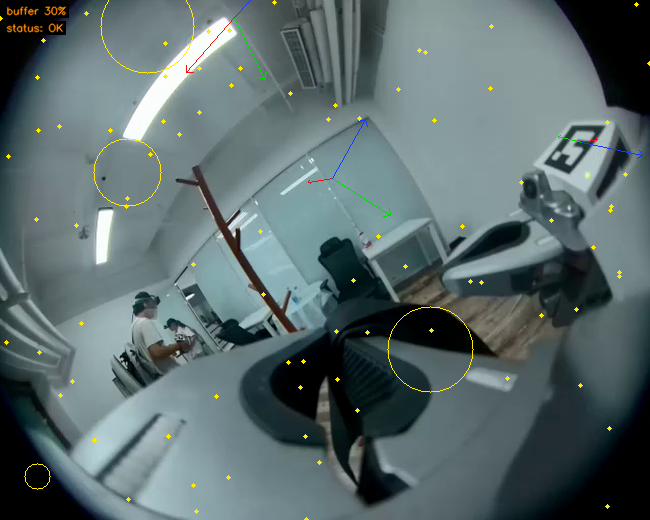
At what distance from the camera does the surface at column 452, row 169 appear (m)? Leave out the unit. 1.51
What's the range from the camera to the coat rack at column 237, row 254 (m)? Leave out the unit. 0.50
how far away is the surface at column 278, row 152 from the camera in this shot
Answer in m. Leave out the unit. 2.08
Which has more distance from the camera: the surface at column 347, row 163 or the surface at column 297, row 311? surface at column 347, row 163
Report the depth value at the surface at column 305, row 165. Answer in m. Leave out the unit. 2.10
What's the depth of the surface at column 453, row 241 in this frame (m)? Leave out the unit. 1.99
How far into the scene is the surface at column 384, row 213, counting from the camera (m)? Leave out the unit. 2.10
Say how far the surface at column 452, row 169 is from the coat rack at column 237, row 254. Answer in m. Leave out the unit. 2.49
